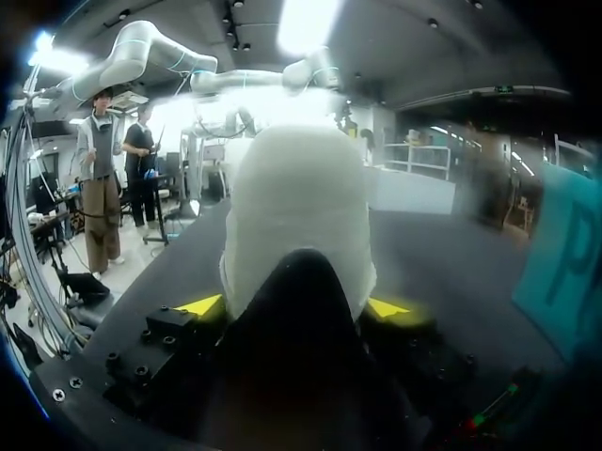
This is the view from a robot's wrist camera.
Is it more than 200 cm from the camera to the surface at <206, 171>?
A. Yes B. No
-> A.
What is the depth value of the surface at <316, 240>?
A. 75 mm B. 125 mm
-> A.
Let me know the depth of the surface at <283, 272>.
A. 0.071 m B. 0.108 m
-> A.
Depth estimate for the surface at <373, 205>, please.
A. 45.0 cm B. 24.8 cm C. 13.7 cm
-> A.
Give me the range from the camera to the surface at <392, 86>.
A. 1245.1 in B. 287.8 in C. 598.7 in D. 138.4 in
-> D.
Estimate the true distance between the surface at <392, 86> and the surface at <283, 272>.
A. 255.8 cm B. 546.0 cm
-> B.
